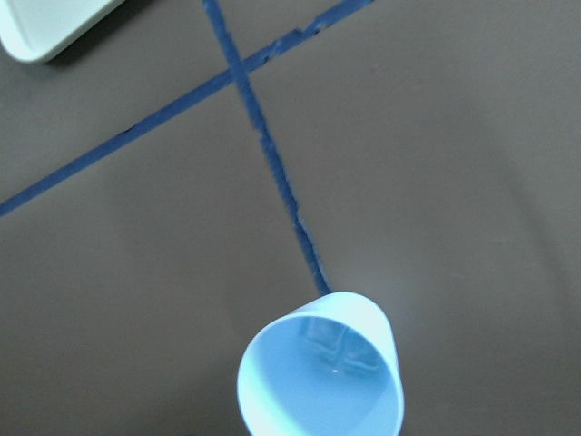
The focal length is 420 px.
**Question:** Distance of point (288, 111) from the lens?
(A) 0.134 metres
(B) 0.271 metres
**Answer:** (B)

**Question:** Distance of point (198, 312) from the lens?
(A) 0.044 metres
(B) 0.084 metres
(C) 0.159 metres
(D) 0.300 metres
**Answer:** (D)

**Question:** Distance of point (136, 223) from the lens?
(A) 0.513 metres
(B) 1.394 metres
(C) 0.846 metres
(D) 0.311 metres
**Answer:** (D)

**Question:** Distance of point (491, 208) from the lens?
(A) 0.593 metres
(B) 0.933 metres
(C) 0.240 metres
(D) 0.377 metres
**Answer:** (C)

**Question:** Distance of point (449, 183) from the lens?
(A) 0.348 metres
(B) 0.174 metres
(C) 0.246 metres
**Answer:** (C)

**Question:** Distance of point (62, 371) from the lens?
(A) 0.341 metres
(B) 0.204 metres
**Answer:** (A)

